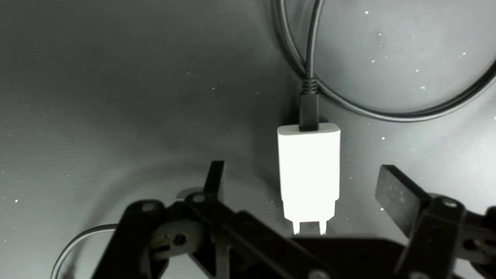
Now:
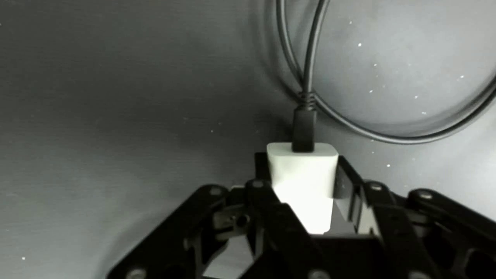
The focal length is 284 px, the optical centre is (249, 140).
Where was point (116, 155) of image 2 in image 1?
[117, 105]
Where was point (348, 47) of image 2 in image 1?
[356, 13]
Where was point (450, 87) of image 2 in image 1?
[452, 63]
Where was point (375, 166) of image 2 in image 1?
[370, 137]
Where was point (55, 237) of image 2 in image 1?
[51, 183]
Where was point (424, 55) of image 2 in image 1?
[429, 28]
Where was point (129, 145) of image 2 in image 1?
[130, 96]
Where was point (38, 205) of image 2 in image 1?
[37, 149]
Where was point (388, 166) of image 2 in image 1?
[383, 138]
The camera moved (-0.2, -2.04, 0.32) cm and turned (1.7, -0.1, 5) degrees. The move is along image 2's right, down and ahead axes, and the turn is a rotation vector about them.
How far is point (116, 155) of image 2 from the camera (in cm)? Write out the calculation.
Same point in image 1: (117, 105)
Lens distortion: small
With the camera's turn undone = (117, 105) rotated by (-1.7, 0.1, -5) degrees = (116, 125)
Parallax in y = 125 - 155 = -30 px
Pixels from centre = 125 - 140 = -15 px
Depth = (focal length * move down - pixels from centre * move ahead) / parallax = (284 * (-2.04) - (-15) * 0.32) / (-30) = (-579.36 - (-4.8)) / (-30) = -574.56 / (-30) = 19.2 cm
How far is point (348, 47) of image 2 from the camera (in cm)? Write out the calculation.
Same point in image 1: (356, 13)
Lens distortion: small
With the camera's turn undone = (356, 13) rotated by (-1.7, 0.1, -5) degrees = (344, 14)
Parallax in y = 14 - 47 = -33 px
Pixels from centre = 14 - 140 = -126 px
Depth = (focal length * move down - pixels from centre * move ahead) / parallax = (284 * (-2.04) - (-126) * 0.32) / (-33) = (-579.36 - (-40.32)) / (-33) = -539.04 / (-33) = 16.3 cm
